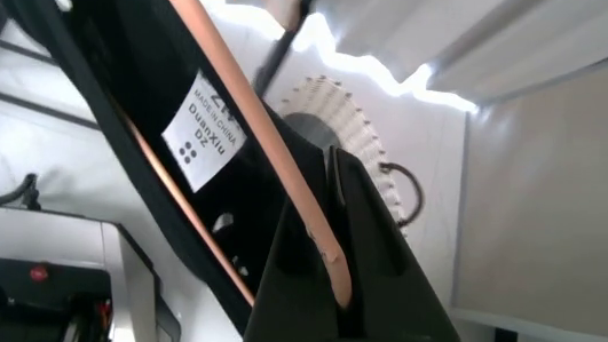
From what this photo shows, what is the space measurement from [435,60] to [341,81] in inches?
12.36

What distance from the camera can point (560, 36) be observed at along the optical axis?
100.2 centimetres

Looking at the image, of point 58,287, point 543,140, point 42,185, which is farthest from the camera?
point 543,140

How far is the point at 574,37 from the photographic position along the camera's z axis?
3.267ft

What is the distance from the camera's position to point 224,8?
1182 mm

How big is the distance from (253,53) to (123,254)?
73.9 centimetres

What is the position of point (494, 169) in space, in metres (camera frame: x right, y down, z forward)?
(0.663, -0.004, 1.308)

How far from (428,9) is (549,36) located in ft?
1.084

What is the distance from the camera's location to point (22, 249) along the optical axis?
0.728 m

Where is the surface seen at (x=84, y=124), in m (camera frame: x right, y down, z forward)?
(-0.606, -0.130, 1.005)

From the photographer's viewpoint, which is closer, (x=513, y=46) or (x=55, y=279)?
(x=55, y=279)

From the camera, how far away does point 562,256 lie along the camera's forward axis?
1020mm

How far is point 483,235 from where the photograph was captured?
4.194 feet

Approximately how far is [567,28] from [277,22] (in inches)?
32.46

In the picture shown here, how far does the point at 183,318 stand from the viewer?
1007mm

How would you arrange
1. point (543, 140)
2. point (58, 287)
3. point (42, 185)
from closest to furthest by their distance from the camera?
point (58, 287) < point (42, 185) < point (543, 140)

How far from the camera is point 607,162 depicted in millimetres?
987

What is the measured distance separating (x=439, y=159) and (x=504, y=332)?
2.105 feet

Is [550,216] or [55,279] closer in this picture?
[55,279]

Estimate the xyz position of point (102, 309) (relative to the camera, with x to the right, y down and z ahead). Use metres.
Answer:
(-0.411, 0.282, 0.743)

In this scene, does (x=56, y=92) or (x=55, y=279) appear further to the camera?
(x=56, y=92)

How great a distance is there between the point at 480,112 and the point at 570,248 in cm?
59.8

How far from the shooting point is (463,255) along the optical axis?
1336mm
